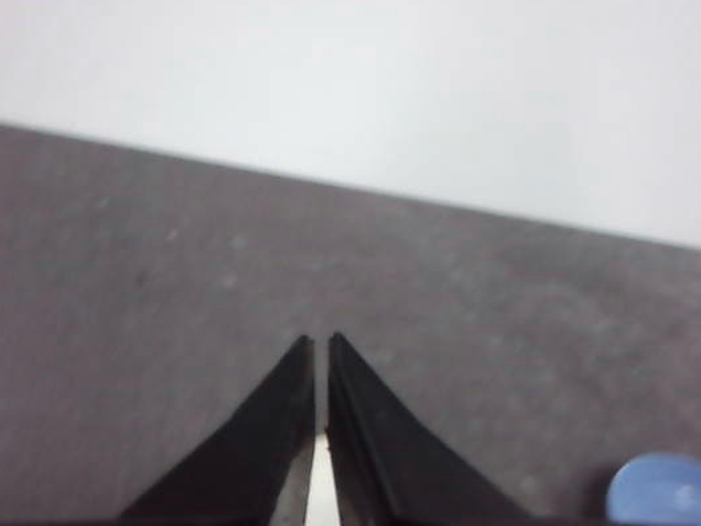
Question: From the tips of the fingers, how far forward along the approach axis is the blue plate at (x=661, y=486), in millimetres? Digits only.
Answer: 239

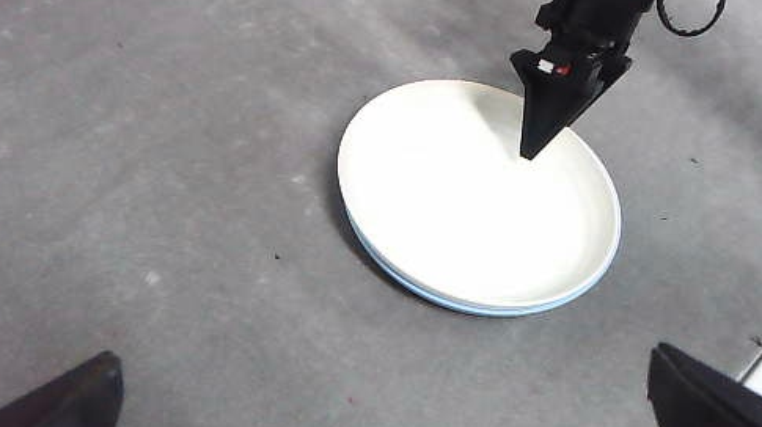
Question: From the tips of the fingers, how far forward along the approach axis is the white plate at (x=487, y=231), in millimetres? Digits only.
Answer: 360

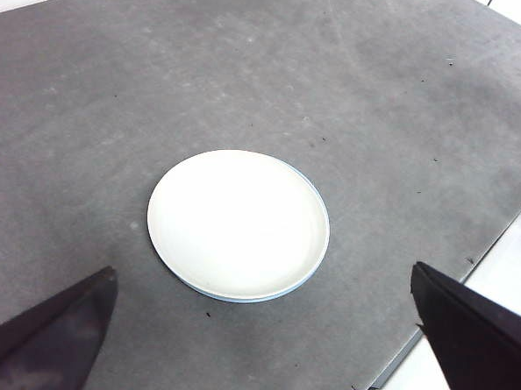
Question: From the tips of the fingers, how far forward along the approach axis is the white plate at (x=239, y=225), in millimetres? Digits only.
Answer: 324

